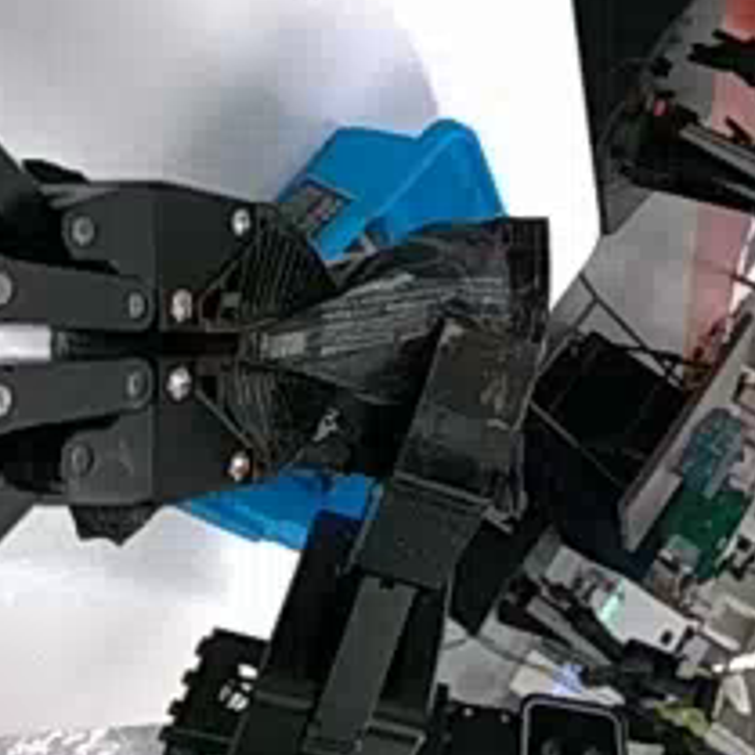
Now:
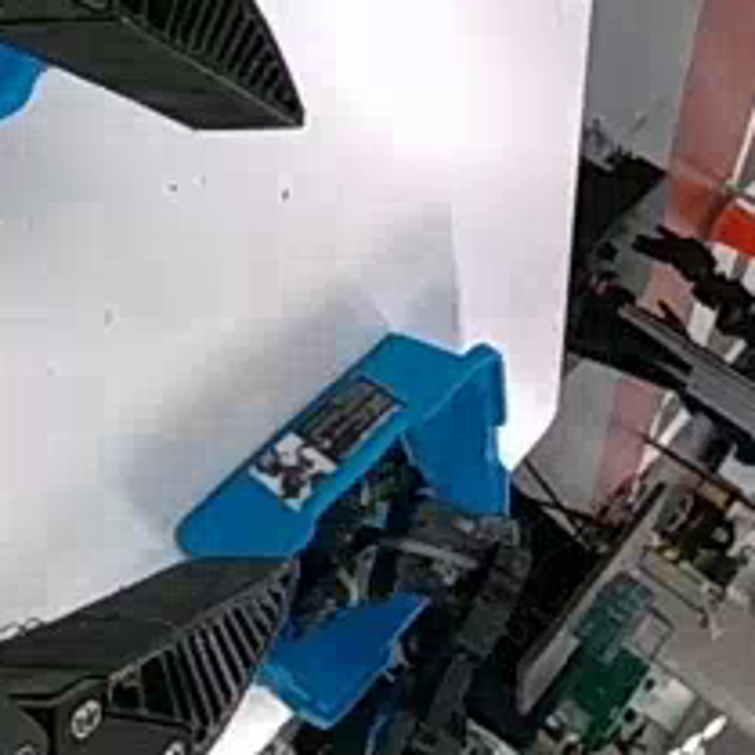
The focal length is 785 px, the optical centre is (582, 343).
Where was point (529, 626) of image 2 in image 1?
[627, 467]
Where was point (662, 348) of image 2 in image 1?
[728, 166]
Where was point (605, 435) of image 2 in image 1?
[691, 277]
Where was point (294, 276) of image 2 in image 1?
[170, 44]
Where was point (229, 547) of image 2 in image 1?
hidden
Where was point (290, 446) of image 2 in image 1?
hidden
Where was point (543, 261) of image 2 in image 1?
[538, 34]
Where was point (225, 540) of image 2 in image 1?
hidden
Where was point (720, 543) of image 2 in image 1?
out of view
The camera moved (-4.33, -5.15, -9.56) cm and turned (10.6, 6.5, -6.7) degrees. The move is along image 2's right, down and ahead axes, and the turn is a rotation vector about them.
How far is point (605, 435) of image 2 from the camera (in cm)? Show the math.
Same point in image 1: (691, 277)
Lens distortion: small
With the camera's turn undone = (691, 277) rotated by (-10.6, -6.5, 6.7) degrees = (600, 430)
Disparity in x = 600 − 605 = -5 px, too small to triangulate
Estimated depth ≈ 505.0 cm
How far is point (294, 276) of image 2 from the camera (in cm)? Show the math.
Same point in image 1: (170, 44)
Lens distortion: small
With the camera's turn undone = (170, 44) rotated by (-10.6, -6.5, 6.7) degrees = (108, 137)
Disparity in x = 108 − 294 = -186 px
Pixels from centre = 108 − 582 = -474 px
Depth = (focal length × move right − pixels from centre × move ahead) ÷ disparity = (785 × (-4.33) − (-474) × (-9.56)) ÷ (-186) = (-3399.05 − 4531.44) ÷ (-186) = -7930.49 ÷ (-186) = 42.6 cm
